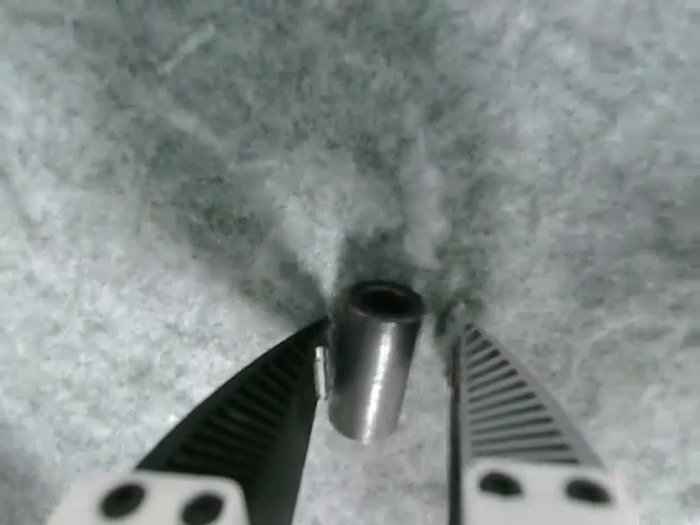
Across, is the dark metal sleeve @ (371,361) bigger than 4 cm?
No.
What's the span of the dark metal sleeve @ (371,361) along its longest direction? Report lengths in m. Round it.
0.04 m, roughly.
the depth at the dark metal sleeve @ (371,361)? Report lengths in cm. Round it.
Roughly 11 cm from the viewpoint.
